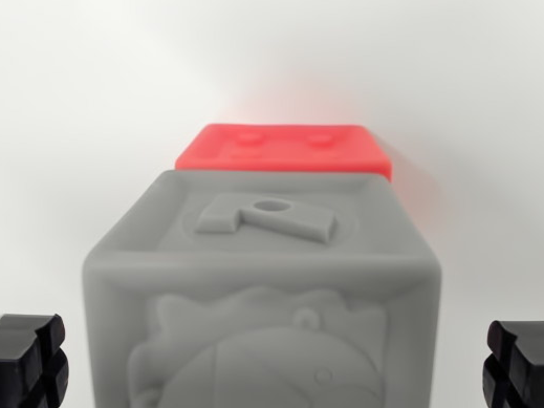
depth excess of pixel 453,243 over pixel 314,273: 108 millimetres.
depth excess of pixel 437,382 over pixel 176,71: 31 millimetres.
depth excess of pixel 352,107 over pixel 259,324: 92 millimetres.
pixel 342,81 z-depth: 175 millimetres.
